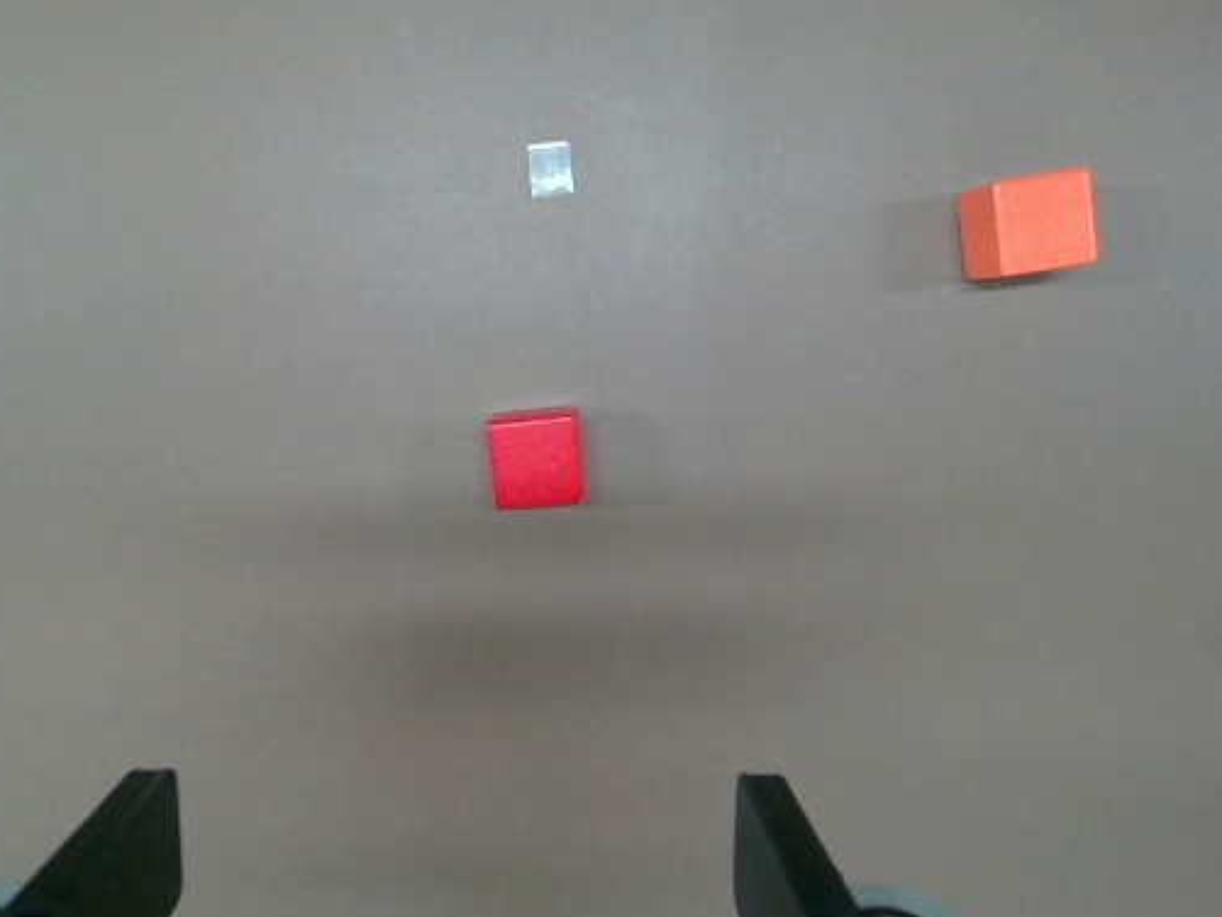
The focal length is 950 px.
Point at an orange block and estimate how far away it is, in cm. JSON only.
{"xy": [1030, 220], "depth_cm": 48.8}
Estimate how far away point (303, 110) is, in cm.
53.6
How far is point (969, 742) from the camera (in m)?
0.56
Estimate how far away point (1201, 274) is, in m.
0.52
